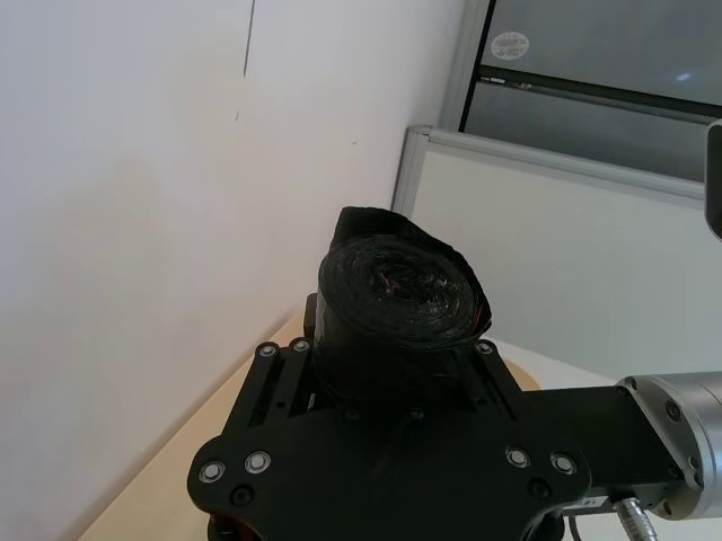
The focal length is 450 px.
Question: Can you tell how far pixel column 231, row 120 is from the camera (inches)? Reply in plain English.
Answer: Measured from the camera, pixel column 231, row 120 is 10.1 inches away.

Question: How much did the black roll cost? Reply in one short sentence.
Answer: The photo can't tell us what the black roll cost.

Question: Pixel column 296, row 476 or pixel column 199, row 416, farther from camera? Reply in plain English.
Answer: Comparing pixel column 296, row 476 with pixel column 199, row 416, the object at greater depth is pixel column 199, row 416.

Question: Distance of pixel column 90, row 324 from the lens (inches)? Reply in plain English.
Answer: In this image, the depth of pixel column 90, row 324 is roughly 8.4 inches.

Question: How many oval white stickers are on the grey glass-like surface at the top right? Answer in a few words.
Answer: Just one sticker.

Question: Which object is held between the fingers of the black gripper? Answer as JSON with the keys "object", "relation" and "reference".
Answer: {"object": "black roll", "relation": "between", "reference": "gripper fingers"}

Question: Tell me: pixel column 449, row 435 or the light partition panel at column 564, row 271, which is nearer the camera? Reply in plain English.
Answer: Of pixel column 449, row 435 and the light partition panel at column 564, row 271, the camera is closer to pixel column 449, row 435.

